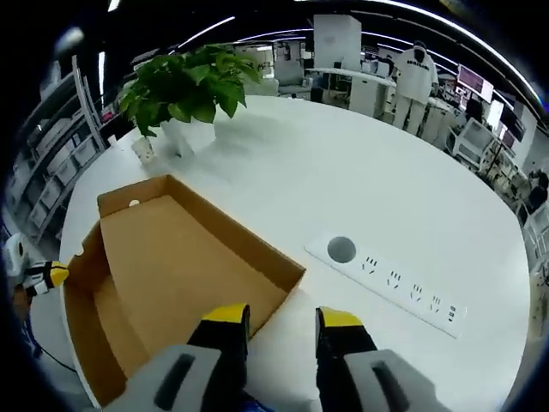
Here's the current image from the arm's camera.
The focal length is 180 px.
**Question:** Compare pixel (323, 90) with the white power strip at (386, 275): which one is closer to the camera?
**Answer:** The white power strip at (386, 275).

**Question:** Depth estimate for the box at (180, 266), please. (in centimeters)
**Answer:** Roughly 18.4 centimeters.

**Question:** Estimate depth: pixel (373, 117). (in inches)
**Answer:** Roughly 86.1 inches.

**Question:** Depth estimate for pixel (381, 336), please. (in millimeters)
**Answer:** Roughly 161 millimeters.

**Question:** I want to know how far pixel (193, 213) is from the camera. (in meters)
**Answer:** Roughly 0.259 meters.

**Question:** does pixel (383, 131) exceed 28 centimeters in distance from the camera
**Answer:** Yes.

